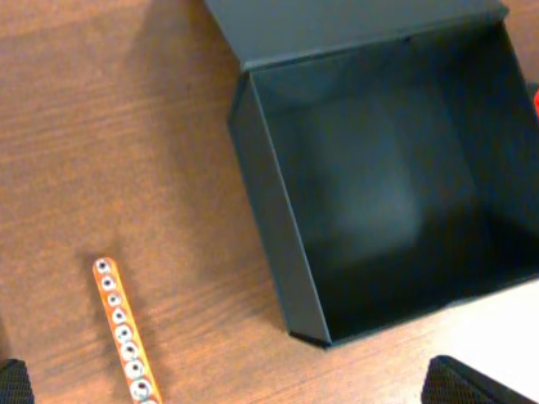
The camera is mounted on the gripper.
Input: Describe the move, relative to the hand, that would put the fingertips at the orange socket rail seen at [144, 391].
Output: left 5.9 cm, down 15.3 cm and forward 13.9 cm
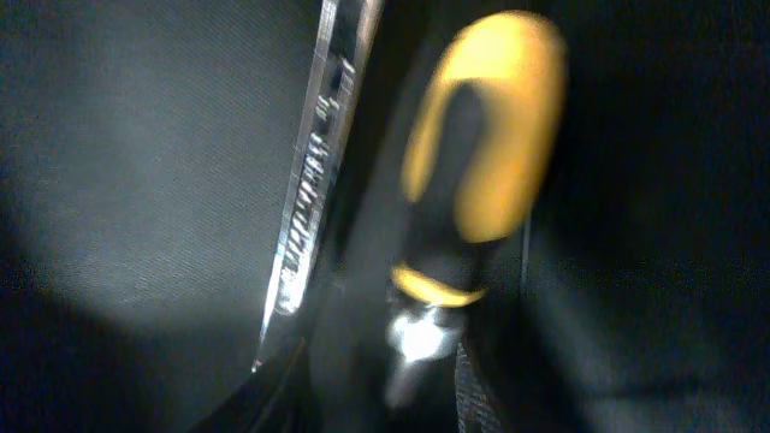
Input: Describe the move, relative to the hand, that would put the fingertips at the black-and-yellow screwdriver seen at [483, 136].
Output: right 2.3 cm, up 5.1 cm and forward 1.4 cm
